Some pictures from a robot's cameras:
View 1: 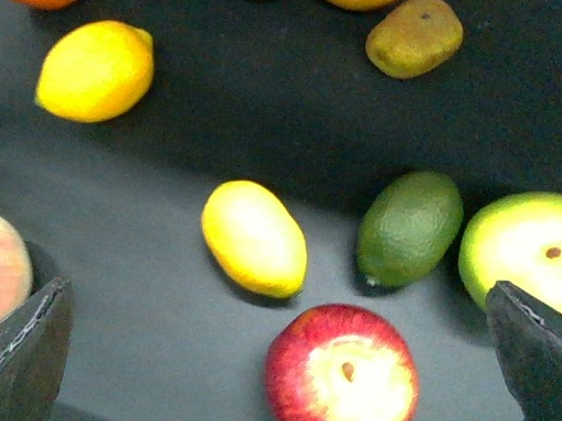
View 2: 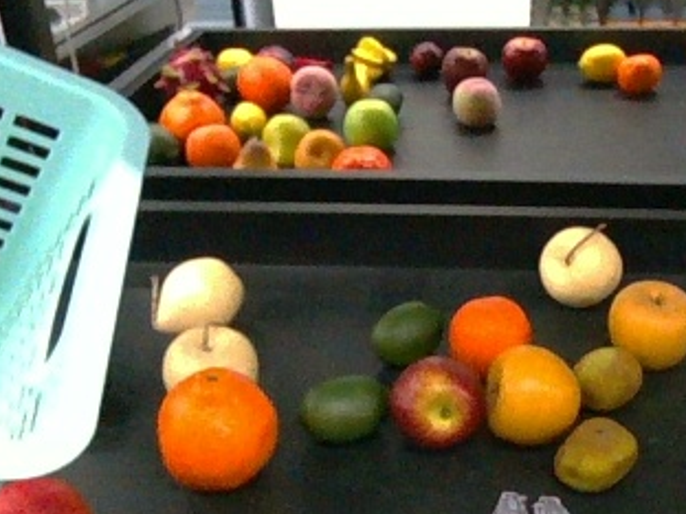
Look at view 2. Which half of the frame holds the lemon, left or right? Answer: right
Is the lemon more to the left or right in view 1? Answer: left
